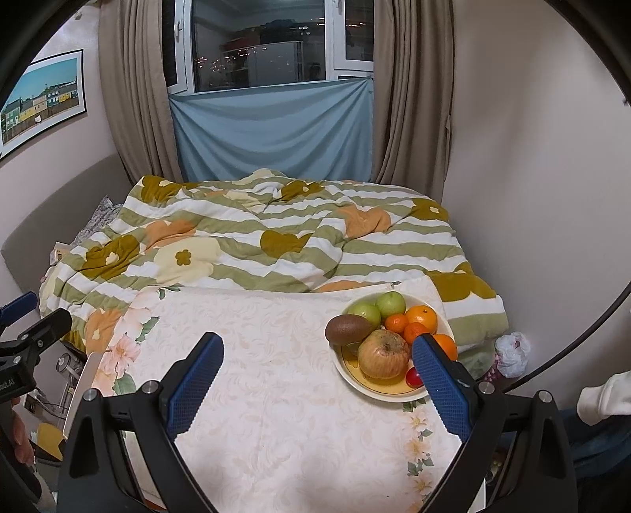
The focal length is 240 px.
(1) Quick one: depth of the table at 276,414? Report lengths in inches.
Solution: Roughly 11.4 in.
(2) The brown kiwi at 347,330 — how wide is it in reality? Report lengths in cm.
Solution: Close to 4.0 cm.
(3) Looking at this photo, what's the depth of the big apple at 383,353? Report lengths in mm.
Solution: Somewhere near 285 mm.
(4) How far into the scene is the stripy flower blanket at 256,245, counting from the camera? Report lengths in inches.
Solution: Approximately 32.4 in.
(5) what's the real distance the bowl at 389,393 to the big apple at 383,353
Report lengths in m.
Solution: I'd say 0.072 m.
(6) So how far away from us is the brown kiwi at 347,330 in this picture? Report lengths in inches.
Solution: I'd say 12.2 in.
